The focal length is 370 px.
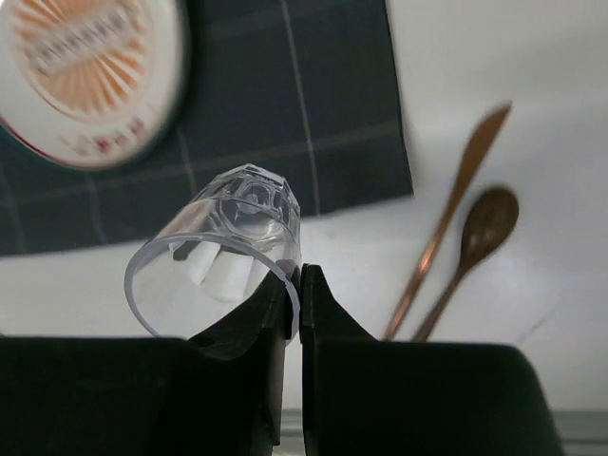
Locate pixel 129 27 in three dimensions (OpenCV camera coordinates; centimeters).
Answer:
(-13.2, -14.4, 26.7)

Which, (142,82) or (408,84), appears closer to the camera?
(408,84)

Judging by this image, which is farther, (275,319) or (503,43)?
(503,43)

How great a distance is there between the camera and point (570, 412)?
0.290m

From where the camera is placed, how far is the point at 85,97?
29.2cm

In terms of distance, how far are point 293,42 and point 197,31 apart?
70 mm

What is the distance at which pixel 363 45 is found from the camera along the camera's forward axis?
0.792 ft

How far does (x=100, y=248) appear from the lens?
0.338m

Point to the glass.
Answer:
[223, 252]

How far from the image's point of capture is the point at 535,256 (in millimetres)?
261

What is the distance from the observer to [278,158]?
0.903 feet

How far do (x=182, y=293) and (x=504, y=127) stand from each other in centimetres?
21.9

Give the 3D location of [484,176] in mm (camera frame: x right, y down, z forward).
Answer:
(117, -33, 253)

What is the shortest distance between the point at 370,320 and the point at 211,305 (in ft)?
0.579

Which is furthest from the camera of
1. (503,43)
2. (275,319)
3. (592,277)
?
(592,277)

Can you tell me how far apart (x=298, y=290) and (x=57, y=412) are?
8.8 cm

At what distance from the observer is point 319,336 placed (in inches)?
3.08

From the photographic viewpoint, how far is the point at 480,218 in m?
0.253
